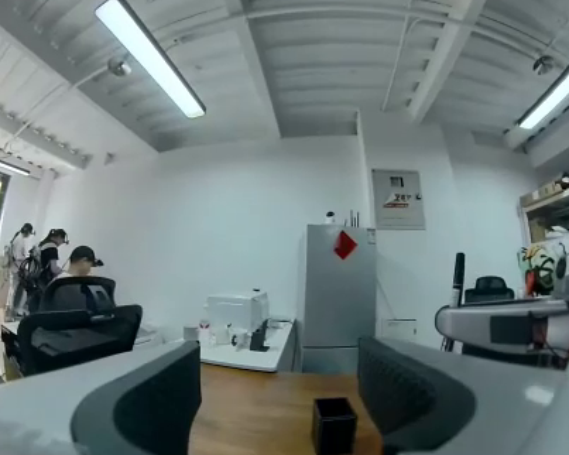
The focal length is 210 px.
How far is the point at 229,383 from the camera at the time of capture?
67.4 centimetres

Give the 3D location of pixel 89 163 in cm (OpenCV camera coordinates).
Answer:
(-331.3, -112.8, 278.1)

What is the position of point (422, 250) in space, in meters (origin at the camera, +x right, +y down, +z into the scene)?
(1.180, 0.193, 1.636)

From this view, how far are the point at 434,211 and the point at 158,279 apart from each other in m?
2.867

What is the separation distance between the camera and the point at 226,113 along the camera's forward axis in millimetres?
2140

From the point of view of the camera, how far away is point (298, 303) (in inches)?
66.54

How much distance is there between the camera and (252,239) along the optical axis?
206.0 centimetres

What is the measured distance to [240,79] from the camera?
67.41 inches

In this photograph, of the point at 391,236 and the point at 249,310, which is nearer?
the point at 249,310

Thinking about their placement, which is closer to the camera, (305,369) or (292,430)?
(292,430)

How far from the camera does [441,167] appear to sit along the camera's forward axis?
1.752 meters

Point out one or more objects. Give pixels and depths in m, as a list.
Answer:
- pen holder [335, 427]: 0.340 m

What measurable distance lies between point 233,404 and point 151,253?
7.132 ft

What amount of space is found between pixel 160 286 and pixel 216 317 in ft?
4.418

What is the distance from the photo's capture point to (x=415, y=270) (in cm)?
161.2

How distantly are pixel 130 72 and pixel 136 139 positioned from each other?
3.004 feet

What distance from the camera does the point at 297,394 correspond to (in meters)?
0.625

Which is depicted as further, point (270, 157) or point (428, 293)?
point (270, 157)
